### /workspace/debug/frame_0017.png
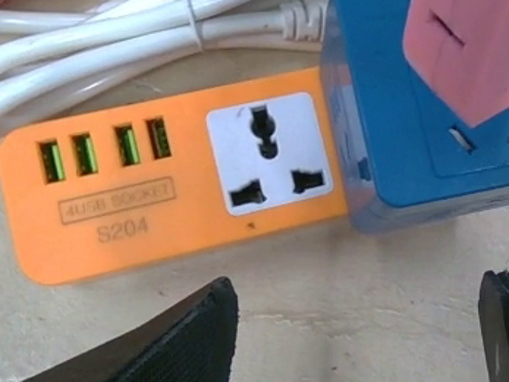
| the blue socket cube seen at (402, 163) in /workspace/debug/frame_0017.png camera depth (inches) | 5.5 |
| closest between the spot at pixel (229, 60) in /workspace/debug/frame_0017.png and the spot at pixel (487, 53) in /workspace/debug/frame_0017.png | spot at pixel (487, 53) in /workspace/debug/frame_0017.png |
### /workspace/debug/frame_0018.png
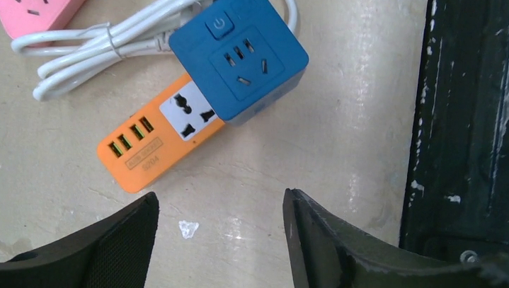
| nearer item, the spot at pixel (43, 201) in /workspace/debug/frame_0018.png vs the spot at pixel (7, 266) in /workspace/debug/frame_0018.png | spot at pixel (7, 266) in /workspace/debug/frame_0018.png |
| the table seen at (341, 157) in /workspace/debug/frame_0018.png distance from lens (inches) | 10.1 |
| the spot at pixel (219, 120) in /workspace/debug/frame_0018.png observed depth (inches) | 8.9 |
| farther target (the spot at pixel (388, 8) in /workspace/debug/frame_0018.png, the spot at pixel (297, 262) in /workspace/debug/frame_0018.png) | spot at pixel (388, 8) in /workspace/debug/frame_0018.png |
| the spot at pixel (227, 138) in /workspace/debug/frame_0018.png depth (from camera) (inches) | 10.1 |
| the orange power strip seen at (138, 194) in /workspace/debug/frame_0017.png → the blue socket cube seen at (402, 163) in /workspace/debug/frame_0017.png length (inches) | 3.6 |
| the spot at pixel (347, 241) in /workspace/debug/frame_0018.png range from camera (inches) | 3.7 |
